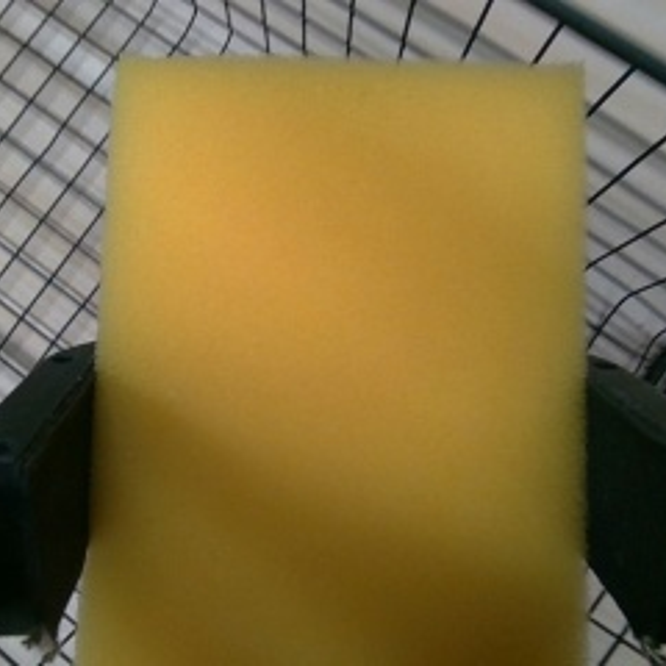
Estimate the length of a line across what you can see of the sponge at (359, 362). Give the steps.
True size ≈ 6.7 cm
Edge pixels: (98, 362), (584, 362)
Size in the image = 584 - 98 = 486 px
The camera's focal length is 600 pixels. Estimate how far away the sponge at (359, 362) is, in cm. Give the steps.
Depth = focal length * true size / size in the image = 600 * 6.7 / 486 = 8.3 cm
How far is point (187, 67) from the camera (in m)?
0.084
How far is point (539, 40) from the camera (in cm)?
16.9
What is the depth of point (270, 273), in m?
0.082
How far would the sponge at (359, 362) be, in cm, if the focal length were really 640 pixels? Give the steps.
Depth = focal length * true size / size in the image = 640 * 6.7 / 486 = 8.8 cm
